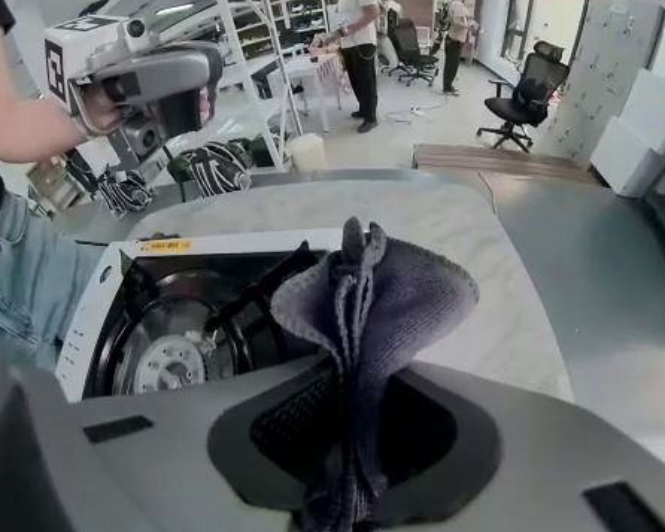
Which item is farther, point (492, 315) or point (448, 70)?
point (448, 70)

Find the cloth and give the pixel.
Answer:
(370, 297)

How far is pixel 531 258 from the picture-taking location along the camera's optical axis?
89.4 centimetres

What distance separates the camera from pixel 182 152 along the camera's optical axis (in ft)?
6.035

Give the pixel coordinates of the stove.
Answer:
(94, 304)

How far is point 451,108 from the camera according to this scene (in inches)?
91.94

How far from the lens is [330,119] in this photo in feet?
8.364

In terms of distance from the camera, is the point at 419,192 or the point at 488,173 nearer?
the point at 419,192

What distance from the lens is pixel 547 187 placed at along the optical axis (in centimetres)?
109.8

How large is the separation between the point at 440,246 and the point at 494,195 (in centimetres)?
131.9

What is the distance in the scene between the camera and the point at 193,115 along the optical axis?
0.183 m

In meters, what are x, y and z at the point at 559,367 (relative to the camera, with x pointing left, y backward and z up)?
(-0.212, -0.145, -0.104)

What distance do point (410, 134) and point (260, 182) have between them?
66.07 inches

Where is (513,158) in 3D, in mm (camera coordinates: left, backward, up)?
(-1568, -1467, 929)

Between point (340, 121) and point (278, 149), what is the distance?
140.9 centimetres

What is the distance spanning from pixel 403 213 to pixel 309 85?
10.085ft

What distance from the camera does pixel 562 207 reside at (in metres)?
0.974

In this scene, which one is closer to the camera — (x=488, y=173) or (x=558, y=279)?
(x=558, y=279)

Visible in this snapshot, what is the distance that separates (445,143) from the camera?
193.0 centimetres
